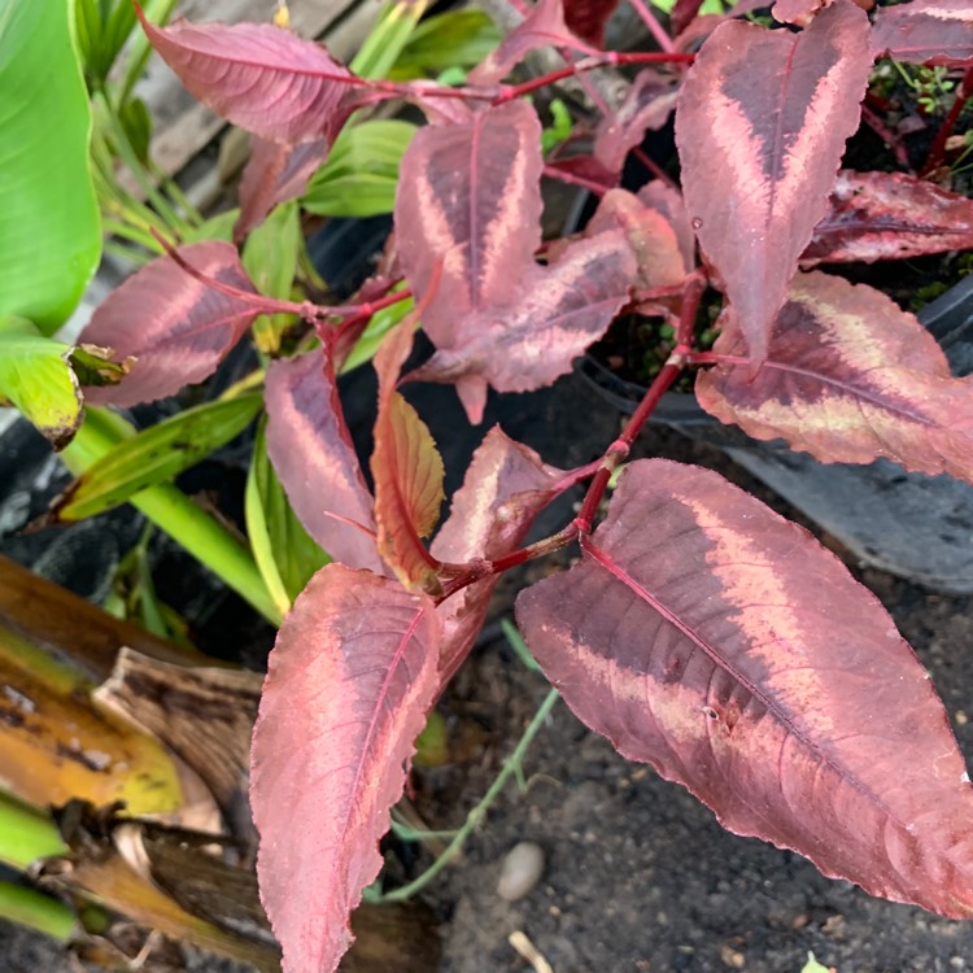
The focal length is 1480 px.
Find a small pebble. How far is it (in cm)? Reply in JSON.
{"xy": [520, 871], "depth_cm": 57.2}
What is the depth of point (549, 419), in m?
0.68
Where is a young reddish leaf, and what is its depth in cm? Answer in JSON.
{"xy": [405, 470], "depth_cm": 35.4}
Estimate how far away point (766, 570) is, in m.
0.37
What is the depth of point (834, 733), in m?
0.35
